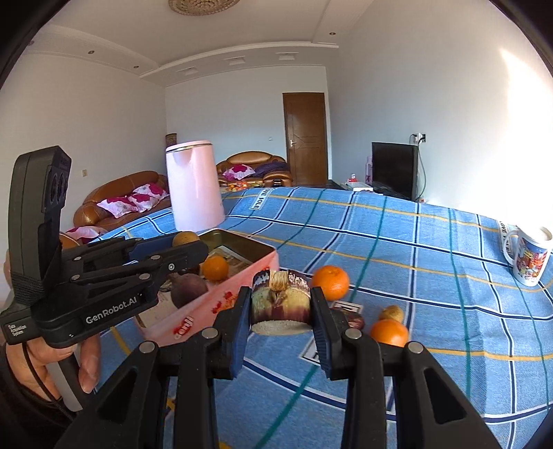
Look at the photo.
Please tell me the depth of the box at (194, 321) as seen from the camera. ~194 mm
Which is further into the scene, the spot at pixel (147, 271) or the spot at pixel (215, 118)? the spot at pixel (215, 118)
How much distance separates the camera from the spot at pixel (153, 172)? ~3092 mm
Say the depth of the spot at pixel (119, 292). ~84 mm
